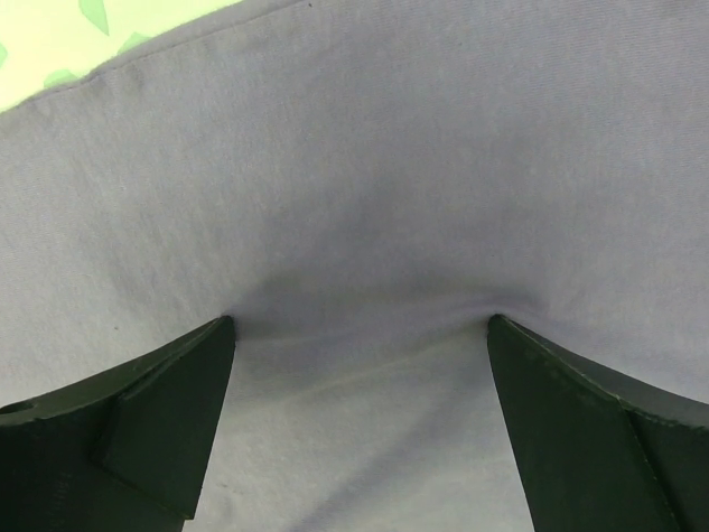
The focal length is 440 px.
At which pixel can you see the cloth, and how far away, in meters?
(366,223), 0.142 meters

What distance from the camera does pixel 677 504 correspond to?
61 mm

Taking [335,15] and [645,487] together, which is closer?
[645,487]

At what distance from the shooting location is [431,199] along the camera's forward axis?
0.139m

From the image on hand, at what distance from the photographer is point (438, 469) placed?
171mm

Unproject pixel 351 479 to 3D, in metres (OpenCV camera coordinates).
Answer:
(-0.001, 0.085, 0.173)

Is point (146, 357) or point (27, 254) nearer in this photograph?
point (146, 357)

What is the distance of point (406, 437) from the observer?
16.6 cm

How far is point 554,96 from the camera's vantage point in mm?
129

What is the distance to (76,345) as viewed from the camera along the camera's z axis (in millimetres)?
158

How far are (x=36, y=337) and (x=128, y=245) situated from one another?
52 mm

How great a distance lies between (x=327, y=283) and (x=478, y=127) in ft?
0.225

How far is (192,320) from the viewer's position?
0.154m

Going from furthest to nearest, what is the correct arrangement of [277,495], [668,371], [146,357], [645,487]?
[277,495]
[668,371]
[146,357]
[645,487]

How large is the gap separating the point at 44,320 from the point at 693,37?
22.4 centimetres

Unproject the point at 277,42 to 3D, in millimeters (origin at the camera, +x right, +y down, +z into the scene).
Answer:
(-22, -64, 126)

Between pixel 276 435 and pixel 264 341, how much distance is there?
0.040 m

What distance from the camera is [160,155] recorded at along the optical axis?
0.449 feet
